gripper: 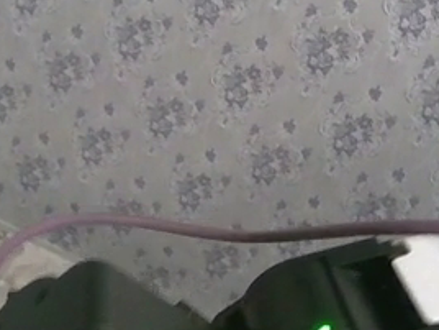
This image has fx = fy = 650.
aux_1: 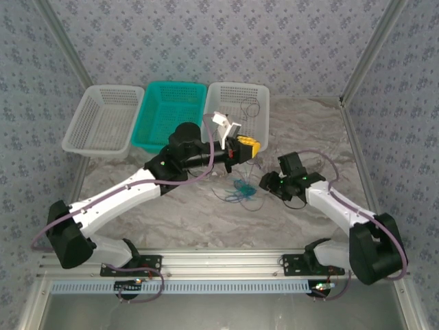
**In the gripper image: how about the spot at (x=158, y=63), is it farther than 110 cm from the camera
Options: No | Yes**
No

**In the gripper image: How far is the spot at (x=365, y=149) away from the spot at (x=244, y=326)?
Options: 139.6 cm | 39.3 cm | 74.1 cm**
39.3 cm

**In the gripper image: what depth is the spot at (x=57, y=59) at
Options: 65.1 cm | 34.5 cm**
65.1 cm

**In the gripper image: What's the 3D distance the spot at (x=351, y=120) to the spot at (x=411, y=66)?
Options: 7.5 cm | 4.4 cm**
7.5 cm

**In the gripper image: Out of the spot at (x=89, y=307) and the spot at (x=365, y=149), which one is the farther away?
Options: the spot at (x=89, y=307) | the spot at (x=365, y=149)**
the spot at (x=365, y=149)

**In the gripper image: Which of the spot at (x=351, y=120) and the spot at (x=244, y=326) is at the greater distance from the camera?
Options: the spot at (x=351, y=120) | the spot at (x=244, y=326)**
the spot at (x=351, y=120)

